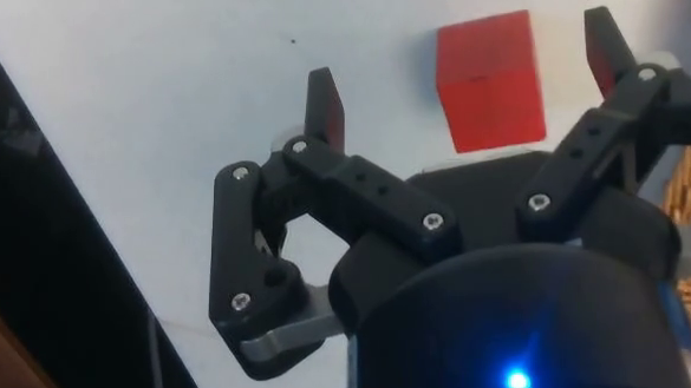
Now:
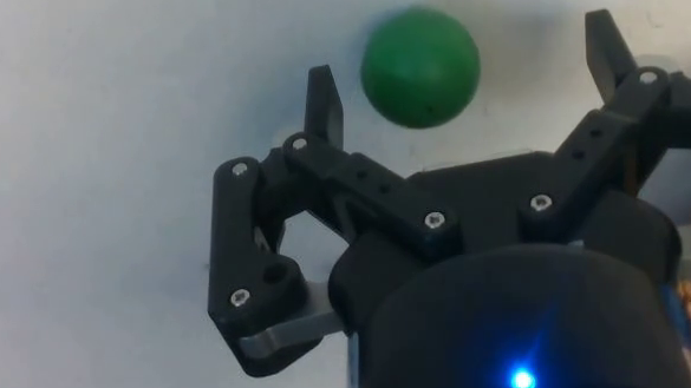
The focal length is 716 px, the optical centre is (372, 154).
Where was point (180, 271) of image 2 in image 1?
[269, 44]
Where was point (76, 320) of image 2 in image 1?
[171, 95]
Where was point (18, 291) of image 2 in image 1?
[123, 59]
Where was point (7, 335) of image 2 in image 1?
[108, 109]
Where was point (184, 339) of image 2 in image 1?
[266, 122]
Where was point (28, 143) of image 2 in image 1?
out of view
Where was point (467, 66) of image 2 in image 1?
out of view
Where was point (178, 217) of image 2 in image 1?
out of view
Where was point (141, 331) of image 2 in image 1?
[228, 112]
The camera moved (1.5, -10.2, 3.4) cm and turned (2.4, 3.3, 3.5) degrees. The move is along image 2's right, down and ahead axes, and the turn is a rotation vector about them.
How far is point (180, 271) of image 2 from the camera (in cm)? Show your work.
In image 1: (269, 44)
Lens distortion: small
Without the rotation = (269, 44) rotated by (-2.4, -3.3, -3.5) degrees = (222, 81)
Disparity in y = 81 - 271 = -190 px
Pixels from centre = 81 - 154 = -73 px
Depth = (focal length · move down - pixels from centre · move ahead) / disparity = (716 · (-10.2) - (-73) · 3.4) / (-190) = (-7303.2 - (-248.2)) / (-190) = -7055 / (-190) = 37.1 cm
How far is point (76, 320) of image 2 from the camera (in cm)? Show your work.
In image 1: (171, 95)
Lens distortion: small
Without the rotation = (171, 95) rotated by (-2.4, -3.3, -3.5) degrees = (124, 138)
Disparity in y = 138 - 320 = -182 px
Pixels from centre = 138 - 154 = -16 px
Depth = (focal length · move down - pixels from centre · move ahead) / disparity = (716 · (-10.2) - (-16) · 3.4) / (-182) = (-7303.2 - (-54.4)) / (-182) = -7248.8 / (-182) = 39.8 cm
